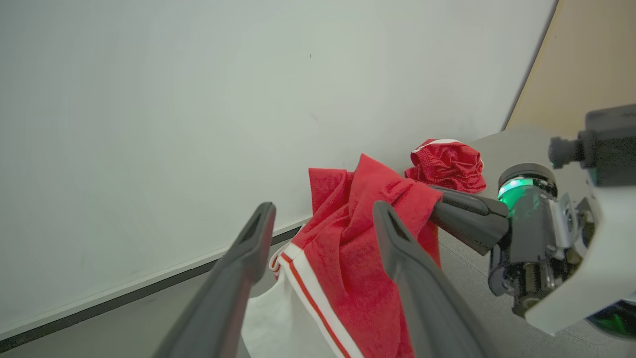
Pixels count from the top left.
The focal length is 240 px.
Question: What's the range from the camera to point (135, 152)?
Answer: 51.3 cm

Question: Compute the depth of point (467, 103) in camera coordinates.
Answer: 113.9 cm

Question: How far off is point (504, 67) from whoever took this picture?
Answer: 117.8 cm

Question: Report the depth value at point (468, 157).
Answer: 52.7 cm

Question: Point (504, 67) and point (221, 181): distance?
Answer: 143.0 cm

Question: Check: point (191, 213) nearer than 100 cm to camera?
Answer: yes

